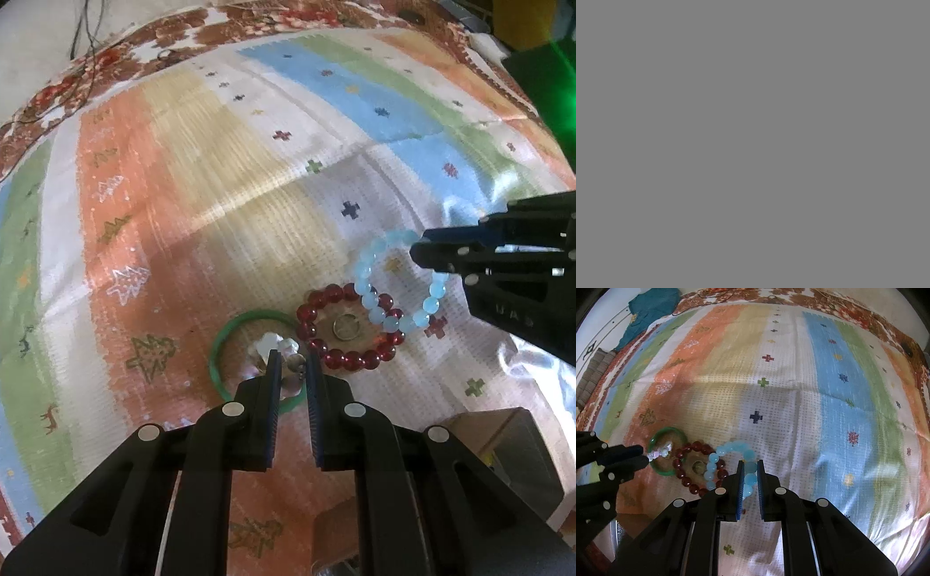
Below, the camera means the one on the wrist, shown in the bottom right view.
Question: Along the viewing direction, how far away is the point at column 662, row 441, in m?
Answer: Estimated at 0.174 metres.

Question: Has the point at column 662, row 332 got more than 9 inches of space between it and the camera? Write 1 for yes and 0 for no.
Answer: 1

